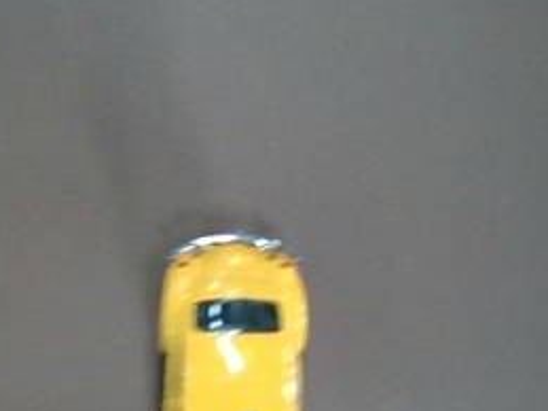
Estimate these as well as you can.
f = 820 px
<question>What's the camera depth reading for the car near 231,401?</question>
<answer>25.1 cm.</answer>
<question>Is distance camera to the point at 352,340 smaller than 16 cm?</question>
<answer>No.</answer>
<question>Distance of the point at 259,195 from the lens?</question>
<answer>27.7 cm.</answer>
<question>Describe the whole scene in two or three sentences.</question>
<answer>A glossy yellow toy car lies on a plain grey-brown surface, partly cut off by the bottom edge of the photo. It has a dark window and a shiny silver bumper, and the picture is slightly blurry. The rest of the surface is empty.</answer>
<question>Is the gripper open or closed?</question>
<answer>The gripper can't be seen in this photo, so there is no way to tell.</answer>
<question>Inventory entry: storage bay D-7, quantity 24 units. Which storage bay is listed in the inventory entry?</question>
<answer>D-7</answer>
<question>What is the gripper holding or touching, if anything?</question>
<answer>No gripper is visible</answer>
